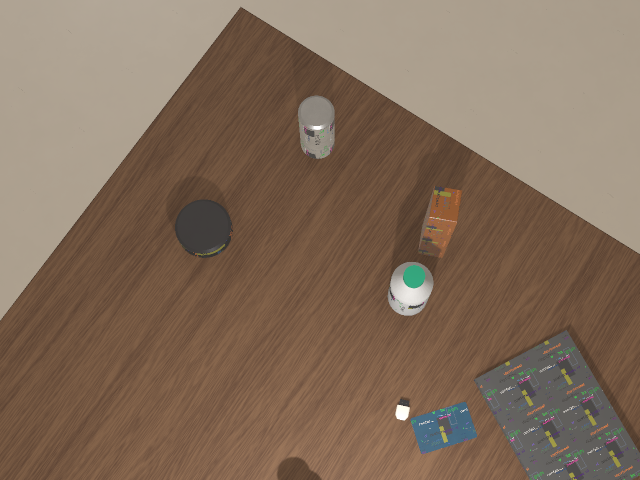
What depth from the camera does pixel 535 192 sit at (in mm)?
1589

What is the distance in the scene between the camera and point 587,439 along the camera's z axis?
58.22 inches

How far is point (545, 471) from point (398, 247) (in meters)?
0.39

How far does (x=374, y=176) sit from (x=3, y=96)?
112.1 cm

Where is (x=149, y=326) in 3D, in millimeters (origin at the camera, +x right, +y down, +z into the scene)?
(-256, 130, 1543)

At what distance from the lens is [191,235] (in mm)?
1542

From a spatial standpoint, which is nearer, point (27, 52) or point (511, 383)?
point (511, 383)

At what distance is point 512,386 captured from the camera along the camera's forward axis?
1.50 meters

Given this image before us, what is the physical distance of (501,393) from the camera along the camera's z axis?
1.50m

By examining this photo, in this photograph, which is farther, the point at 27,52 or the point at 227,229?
the point at 27,52

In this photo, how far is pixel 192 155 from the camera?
1.61m

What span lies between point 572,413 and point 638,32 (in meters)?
1.20

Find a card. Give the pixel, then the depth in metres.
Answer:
[443,428], 1.497 metres

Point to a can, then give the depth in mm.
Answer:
[317,126], 1479 mm

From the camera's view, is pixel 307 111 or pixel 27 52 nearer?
pixel 307 111

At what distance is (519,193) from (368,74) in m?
0.84

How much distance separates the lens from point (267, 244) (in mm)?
1573

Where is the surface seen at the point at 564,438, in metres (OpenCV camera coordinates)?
(0.352, 0.286, 1.479)

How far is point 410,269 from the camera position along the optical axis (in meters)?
1.42
